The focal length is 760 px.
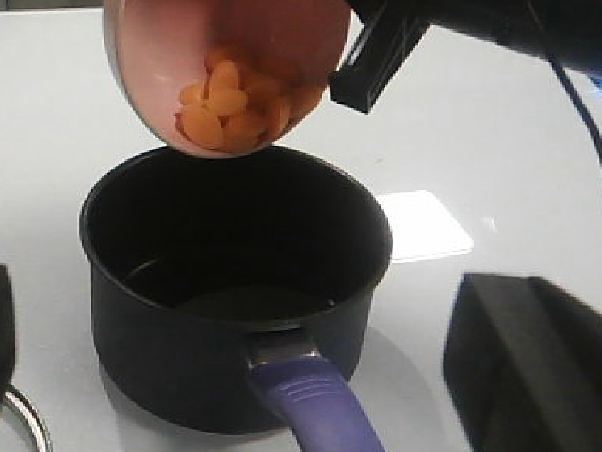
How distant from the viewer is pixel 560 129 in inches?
29.31

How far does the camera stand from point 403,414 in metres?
0.438

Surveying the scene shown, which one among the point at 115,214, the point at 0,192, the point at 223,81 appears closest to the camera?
the point at 223,81

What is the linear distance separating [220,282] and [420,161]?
24.4 cm

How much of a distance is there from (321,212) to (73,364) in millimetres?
172

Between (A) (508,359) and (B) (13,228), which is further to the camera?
(B) (13,228)

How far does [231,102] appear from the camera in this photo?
0.376 metres

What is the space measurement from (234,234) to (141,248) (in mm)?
64

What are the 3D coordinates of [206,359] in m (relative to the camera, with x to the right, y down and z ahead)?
(-0.045, 0.063, 0.366)

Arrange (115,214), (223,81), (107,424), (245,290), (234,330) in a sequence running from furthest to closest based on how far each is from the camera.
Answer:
(245,290) > (115,214) > (107,424) > (223,81) > (234,330)

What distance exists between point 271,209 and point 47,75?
0.347 metres

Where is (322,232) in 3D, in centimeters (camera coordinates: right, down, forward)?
(1.3, 0.4, 48.3)

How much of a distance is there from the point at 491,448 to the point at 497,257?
1.568 feet

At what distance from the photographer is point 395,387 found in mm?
453

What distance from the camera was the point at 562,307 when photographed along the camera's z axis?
10.0 cm

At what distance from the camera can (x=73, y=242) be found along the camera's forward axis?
519mm

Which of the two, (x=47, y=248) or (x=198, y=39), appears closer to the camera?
(x=198, y=39)

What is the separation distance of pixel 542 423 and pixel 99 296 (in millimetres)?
331

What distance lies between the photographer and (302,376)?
32.9 cm

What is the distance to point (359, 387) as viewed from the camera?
449 mm

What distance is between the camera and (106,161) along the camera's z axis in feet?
1.989

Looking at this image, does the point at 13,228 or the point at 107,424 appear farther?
the point at 13,228

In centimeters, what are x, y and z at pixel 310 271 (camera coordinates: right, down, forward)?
(0.6, 2.9, 49.9)
